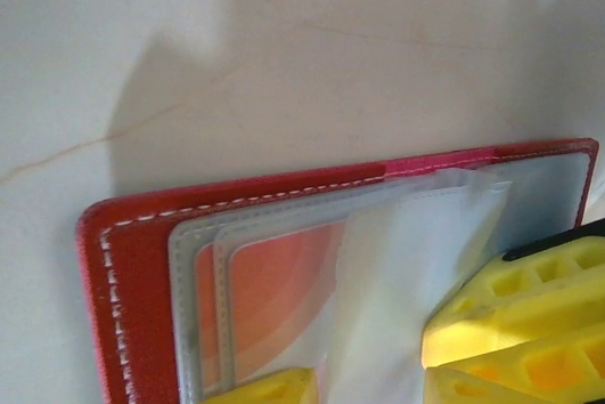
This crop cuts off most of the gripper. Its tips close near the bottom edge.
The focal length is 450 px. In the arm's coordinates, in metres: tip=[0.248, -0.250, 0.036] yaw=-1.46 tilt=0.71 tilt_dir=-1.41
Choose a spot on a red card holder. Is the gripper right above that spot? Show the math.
Red card holder: pixel (117, 293)
Where the gripper would land: (332, 358)
Error right in the picture ≈ -0.038 m
Error up in the picture ≈ 0.033 m
Picture right, in the arm's axes = (cos(yaw), sin(yaw)) = (cos(-1.46), sin(-1.46)) = (0.111, -0.994)
Picture up, in the arm's axes = (-sin(yaw), cos(yaw)) = (0.994, 0.111)
Move = error right * picture right + error up * picture up = -0.038 * (0.111, -0.994) + 0.033 * (0.994, 0.111) = (0.029, 0.041) m
Target = tip + move = (0.248, -0.250) + (0.029, 0.041) = (0.277, -0.209) m
Length of the move = sqrt(0.029^2 + 0.041^2) = 0.050 m
Lined up (within 0.02 m)? 0.050 >= 0.02, so no
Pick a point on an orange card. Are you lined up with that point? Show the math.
Orange card: pixel (272, 293)
Where the gripper would land: (332, 358)
Error right in the picture ≈ -0.012 m
Error up in the picture ≈ 0.024 m
Picture right, in the arm's axes = (cos(yaw), sin(yaw)) = (cos(-1.46), sin(-1.46)) = (0.111, -0.994)
Picture up, in the arm's axes = (-sin(yaw), cos(yaw)) = (0.994, 0.111)
Move = error right * picture right + error up * picture up = -0.012 * (0.111, -0.994) + 0.024 * (0.994, 0.111) = (0.023, 0.015) m
Target = tip + move = (0.248, -0.250) + (0.023, 0.015) = (0.271, -0.235) m
Length of the move = sqrt(0.023^2 + 0.015^2) = 0.027 m
Lined up (within 0.02 m)? 0.027 >= 0.02, so no
